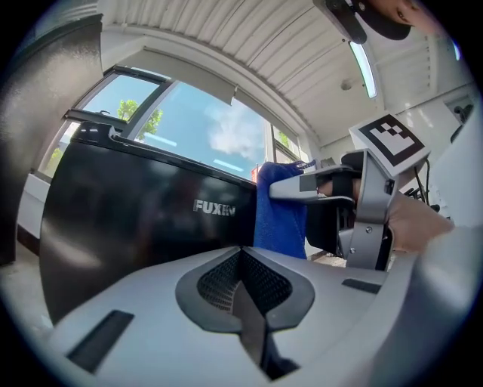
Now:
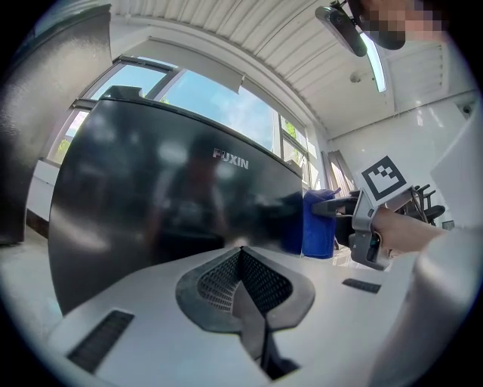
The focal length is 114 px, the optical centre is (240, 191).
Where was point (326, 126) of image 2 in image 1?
[318, 134]
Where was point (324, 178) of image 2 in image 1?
hidden
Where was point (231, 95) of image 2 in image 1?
[223, 107]
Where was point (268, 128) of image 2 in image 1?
[261, 138]
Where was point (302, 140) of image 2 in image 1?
[294, 149]
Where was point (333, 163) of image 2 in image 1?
hidden
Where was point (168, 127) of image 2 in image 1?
[141, 178]
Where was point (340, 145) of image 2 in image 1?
[332, 152]
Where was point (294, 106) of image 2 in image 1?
[286, 116]
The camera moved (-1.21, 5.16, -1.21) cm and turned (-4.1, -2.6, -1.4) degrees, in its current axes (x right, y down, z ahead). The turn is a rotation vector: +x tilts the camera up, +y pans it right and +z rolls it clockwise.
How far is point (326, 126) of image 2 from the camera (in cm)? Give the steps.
Same point in image 1: (318, 134)
Lens distortion: too large to triangulate
Depth: about 249.1 cm
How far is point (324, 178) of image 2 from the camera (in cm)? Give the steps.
Same point in image 1: hidden, so can't triangulate
Depth: about 183.2 cm
